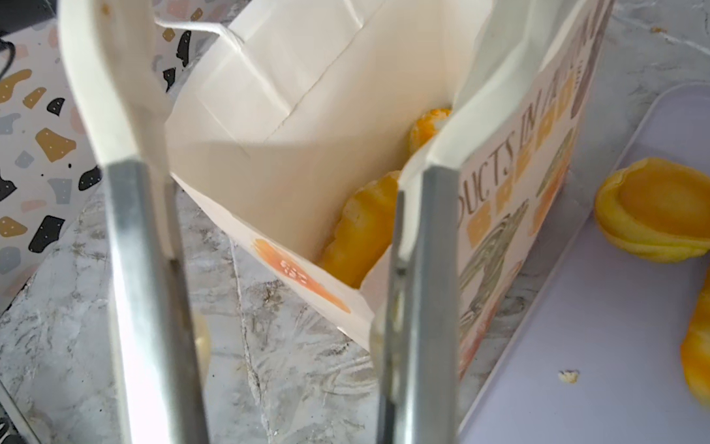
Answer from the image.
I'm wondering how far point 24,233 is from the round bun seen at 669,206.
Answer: 73.9 cm
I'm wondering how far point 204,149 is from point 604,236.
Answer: 32.4 cm
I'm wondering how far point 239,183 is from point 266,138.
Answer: 2.7 cm
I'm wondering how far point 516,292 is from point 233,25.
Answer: 29.3 cm
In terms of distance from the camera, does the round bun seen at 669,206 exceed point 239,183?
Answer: Yes
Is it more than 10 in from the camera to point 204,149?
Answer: No
